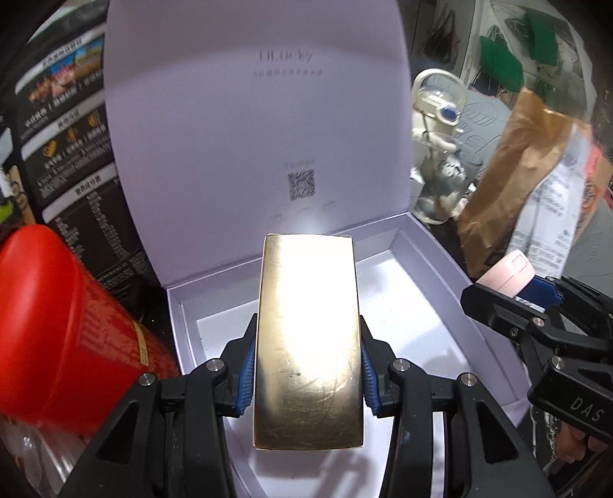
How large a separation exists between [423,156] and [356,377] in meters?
0.25

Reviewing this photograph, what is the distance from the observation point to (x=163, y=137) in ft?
0.33

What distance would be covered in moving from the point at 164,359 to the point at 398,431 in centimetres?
15.6

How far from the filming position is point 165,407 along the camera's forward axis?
60 mm

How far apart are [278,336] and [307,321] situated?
0.01m

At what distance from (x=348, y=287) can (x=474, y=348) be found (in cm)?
16.5

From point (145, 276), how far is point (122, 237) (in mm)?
40

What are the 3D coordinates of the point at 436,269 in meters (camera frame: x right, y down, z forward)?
(0.122, 0.009, 0.195)

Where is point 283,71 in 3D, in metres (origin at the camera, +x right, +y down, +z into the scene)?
(-0.013, -0.113, 0.107)

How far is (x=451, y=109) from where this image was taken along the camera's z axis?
240mm

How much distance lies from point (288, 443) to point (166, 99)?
0.17 metres

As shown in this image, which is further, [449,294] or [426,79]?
[426,79]

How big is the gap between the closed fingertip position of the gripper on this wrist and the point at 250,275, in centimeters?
6.3

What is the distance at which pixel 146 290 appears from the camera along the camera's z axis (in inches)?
6.35

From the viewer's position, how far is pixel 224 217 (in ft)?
0.46

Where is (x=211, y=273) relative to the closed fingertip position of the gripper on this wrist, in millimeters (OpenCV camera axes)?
(-65, -25, 23)

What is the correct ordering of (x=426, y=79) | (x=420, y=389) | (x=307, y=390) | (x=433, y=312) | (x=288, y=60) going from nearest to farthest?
1. (x=420, y=389)
2. (x=307, y=390)
3. (x=288, y=60)
4. (x=433, y=312)
5. (x=426, y=79)

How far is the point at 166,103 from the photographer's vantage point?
9.0cm

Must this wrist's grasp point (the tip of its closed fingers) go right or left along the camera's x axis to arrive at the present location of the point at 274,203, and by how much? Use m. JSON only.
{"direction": "left", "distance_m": 0.020}

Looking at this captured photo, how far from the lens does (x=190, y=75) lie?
0.288 ft

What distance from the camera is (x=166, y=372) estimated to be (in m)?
0.13

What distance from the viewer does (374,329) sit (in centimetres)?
19.2

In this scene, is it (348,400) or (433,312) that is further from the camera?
(433,312)

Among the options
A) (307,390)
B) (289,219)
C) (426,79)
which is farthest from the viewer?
(426,79)

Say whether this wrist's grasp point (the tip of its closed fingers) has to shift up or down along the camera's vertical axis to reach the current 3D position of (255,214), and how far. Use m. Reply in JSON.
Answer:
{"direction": "up", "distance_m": 0.064}

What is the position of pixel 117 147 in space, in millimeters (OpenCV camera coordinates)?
(-105, -62, 88)

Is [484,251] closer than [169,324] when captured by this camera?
No
